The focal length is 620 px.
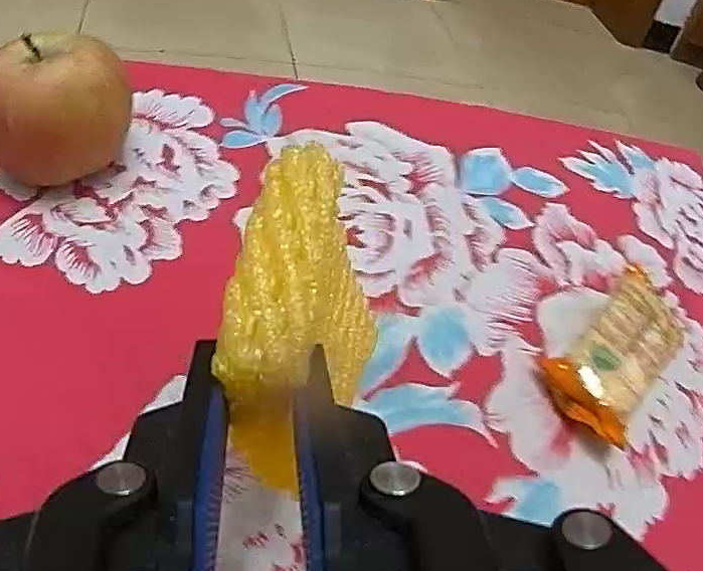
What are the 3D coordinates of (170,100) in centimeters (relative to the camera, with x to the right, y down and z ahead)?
(-9.5, -9.8, 30.7)

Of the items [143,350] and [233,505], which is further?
[143,350]

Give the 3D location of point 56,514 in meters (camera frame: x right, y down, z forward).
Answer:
(-0.037, 0.031, 0.070)

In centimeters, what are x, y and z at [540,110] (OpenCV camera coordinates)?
(50.5, -44.2, 152.2)

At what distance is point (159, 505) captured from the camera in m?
0.08

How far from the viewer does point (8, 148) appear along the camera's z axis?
21.6 cm

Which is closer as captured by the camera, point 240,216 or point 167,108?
point 240,216

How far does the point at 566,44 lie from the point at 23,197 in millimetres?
1981

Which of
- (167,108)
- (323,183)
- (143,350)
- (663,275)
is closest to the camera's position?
(323,183)

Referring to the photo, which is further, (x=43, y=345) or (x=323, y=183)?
(x=43, y=345)

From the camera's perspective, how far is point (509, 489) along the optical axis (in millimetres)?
223

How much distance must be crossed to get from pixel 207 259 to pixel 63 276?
0.06m

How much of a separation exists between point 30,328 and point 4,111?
86 millimetres

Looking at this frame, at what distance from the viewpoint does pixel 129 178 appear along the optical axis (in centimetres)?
26.4

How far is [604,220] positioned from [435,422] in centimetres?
18.4

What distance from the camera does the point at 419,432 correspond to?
8.97 inches

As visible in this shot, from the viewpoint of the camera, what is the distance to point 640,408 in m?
0.26

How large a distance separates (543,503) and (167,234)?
0.617ft

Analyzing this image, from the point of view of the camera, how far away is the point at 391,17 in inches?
64.03

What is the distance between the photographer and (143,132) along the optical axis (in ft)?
0.94

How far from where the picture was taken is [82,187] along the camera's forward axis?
0.25 meters

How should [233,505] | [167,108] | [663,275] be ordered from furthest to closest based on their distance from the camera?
1. [663,275]
2. [167,108]
3. [233,505]

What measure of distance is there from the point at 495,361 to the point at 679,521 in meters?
0.12
